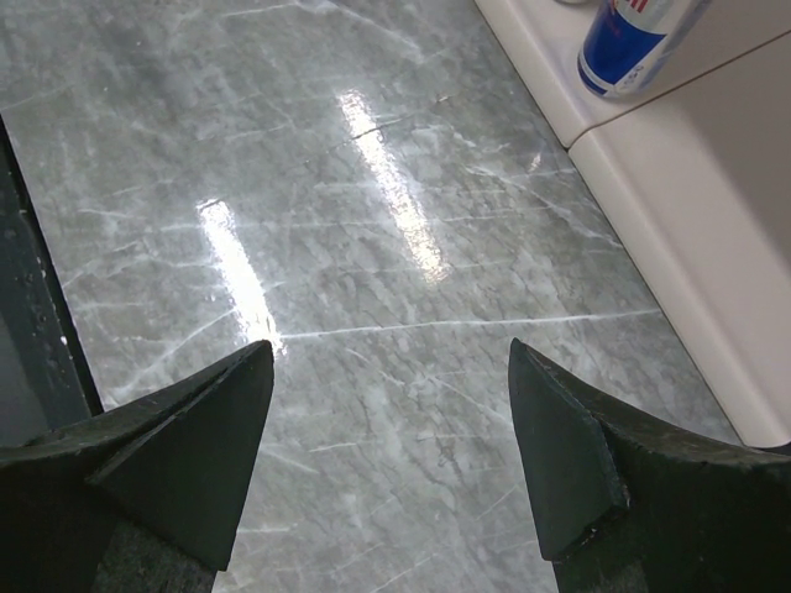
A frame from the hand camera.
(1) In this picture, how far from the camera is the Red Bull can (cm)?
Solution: 27.2 cm
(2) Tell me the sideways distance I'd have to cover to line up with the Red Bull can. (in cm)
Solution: right 13.3 cm
